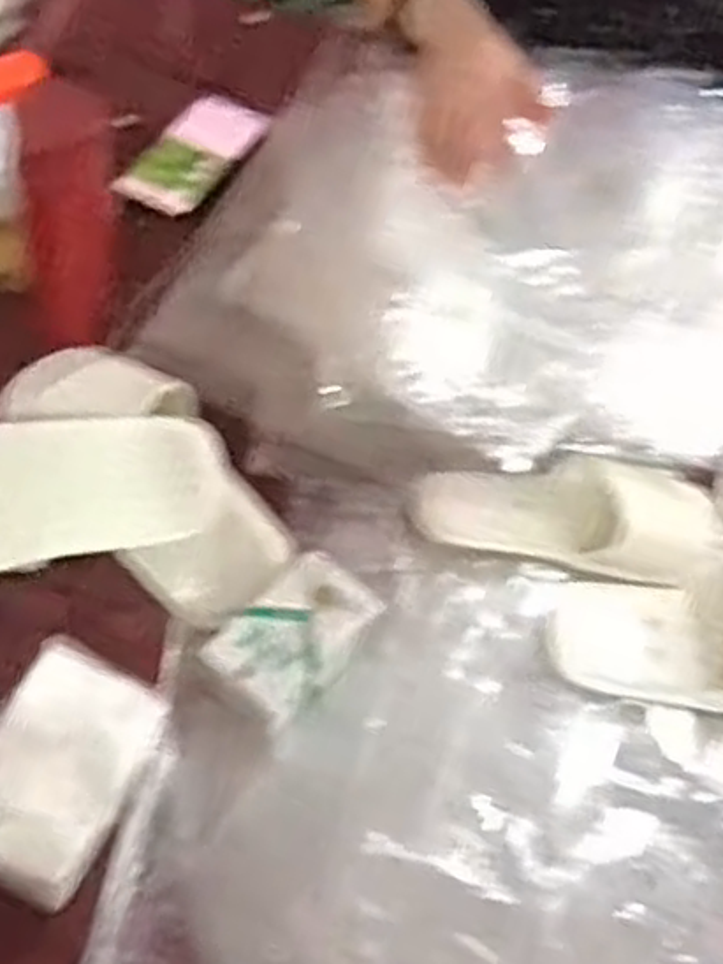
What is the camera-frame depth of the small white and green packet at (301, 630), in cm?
78.8
